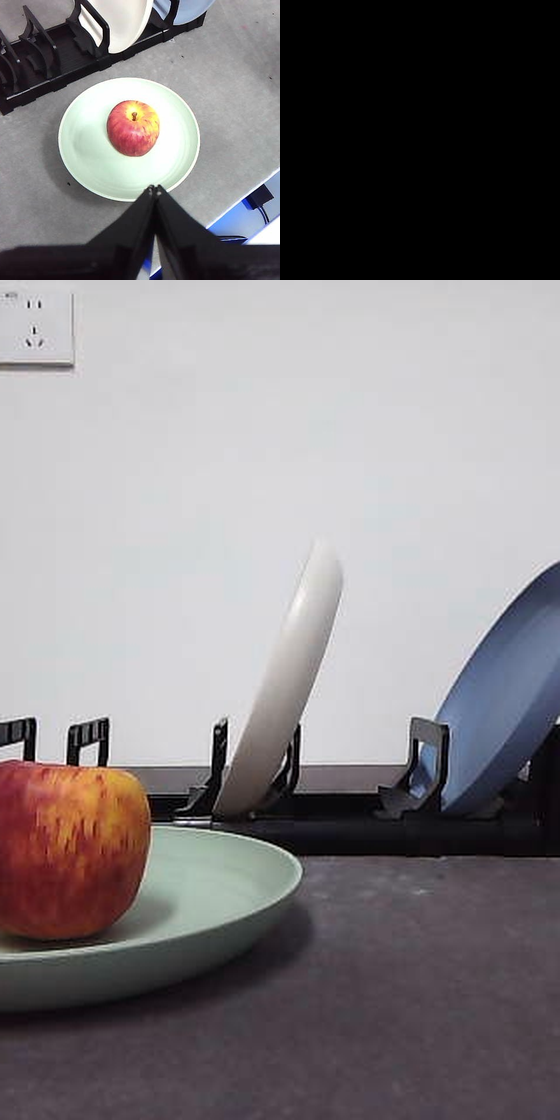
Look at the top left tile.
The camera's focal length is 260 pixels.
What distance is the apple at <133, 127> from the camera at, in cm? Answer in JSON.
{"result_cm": 33.4}
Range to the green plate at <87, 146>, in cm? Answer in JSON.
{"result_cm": 38.5}
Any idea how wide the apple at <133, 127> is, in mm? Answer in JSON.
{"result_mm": 69}
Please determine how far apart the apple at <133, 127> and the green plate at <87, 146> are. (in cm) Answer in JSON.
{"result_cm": 9.1}
